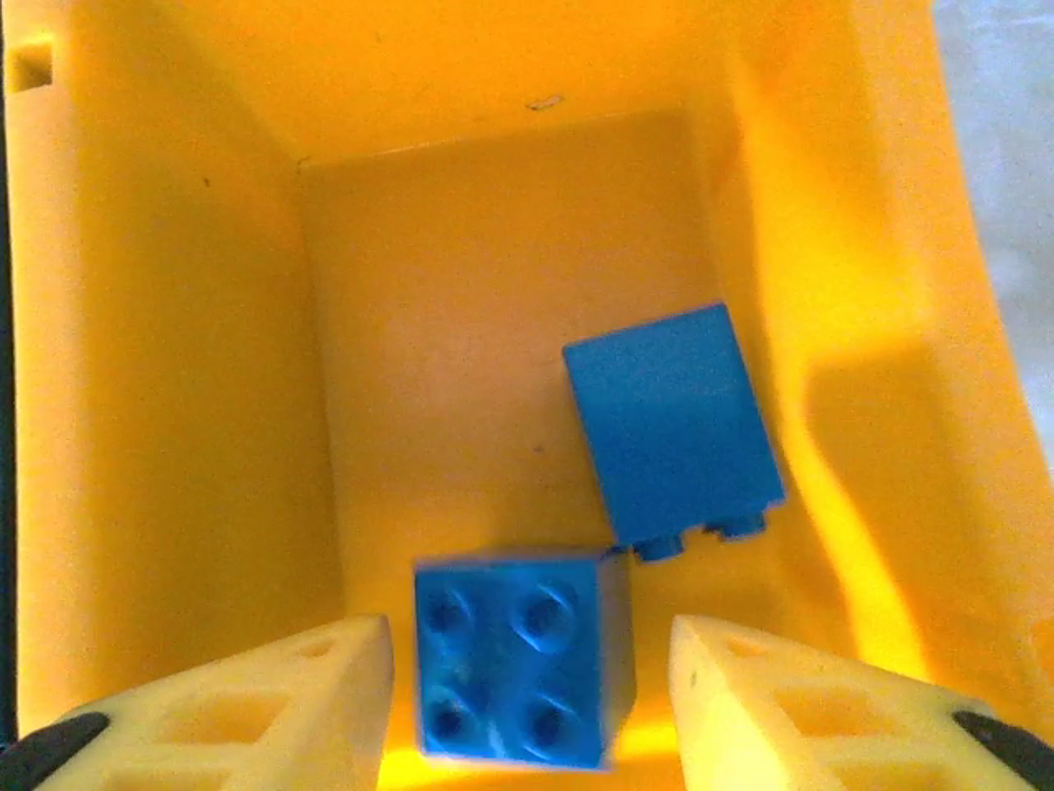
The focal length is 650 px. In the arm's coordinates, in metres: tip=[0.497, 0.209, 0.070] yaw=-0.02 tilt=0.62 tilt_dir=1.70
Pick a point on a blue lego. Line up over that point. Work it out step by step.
Blue lego: pixel (519, 659)
Where the gripper would land: (537, 634)
Error right in the image ≈ -0.003 m
Error up in the image ≈ -0.004 m
Image right, in the arm's axes = (cos(yaw), sin(yaw)) = (cos(-0.02), sin(-0.02)) = (1.000, -0.020)
Image up, in the arm's axes = (-sin(yaw), cos(yaw)) = (0.020, 1.000)
Move = error right · image right + error up · image up = -0.003 · (1.000, -0.020) + (-0.004) · (0.020, 1.000) = (-0.003, -0.004) m
Target = tip + move = (0.497, 0.209) + (-0.003, -0.004) = (0.494, 0.205) m
Distance to move = √((-0.003)² + (-0.004)²) = 0.005 m
Already lined up (within 0.02 m)? 0.005 < 0.02, so yes
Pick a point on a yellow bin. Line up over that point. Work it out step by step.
Yellow bin: pixel (167, 363)
Where the gripper would land: (537, 634)
Error right in the image ≈ -0.053 m
Error up in the image ≈ 0.041 m
Image right, in the arm's axes = (cos(yaw), sin(yaw)) = (cos(-0.02), sin(-0.02)) = (1.000, -0.020)
Image up, in the arm's axes = (-sin(yaw), cos(yaw)) = (0.020, 1.000)
Move = error right · image right + error up · image up = -0.053 · (1.000, -0.020) + 0.041 · (0.020, 1.000) = (-0.052, 0.042) m
Target = tip + move = (0.497, 0.209) + (-0.052, 0.042) = (0.445, 0.251) m
Distance to move = √((-0.052)² + 0.042²) = 0.067 m
Already lined up (within 0.02 m)? 0.067 ≥ 0.02, so no
